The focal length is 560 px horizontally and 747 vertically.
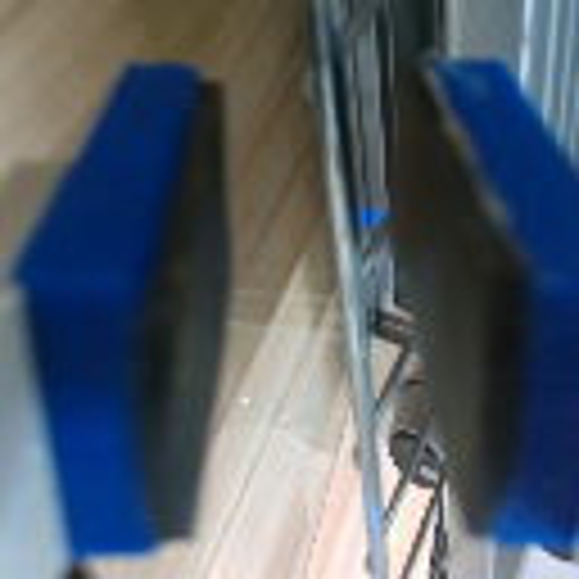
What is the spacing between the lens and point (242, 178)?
8.10 inches

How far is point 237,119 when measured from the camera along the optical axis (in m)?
0.20

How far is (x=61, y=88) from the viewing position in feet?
0.45

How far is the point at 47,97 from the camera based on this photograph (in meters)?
0.14

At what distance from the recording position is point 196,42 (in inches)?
6.97
